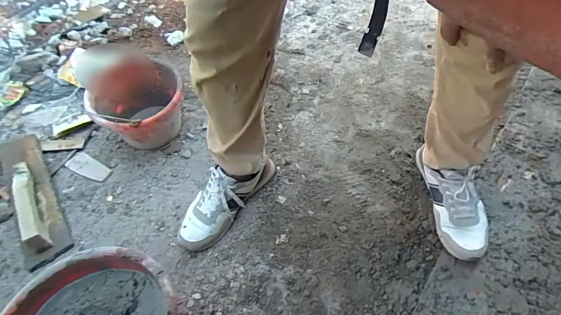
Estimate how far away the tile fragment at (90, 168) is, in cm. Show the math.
Edge pixels: (72, 157), (105, 178)
True size ≈ 11.0 cm
Size in pixels = √((105 - 72)² + (178 - 157)²) = 39 px
Focal length ≈ 360 px
Distance from the camera = focal length · true size / size in pixels = 360 · 11.0 / 39 = 101.5 cm
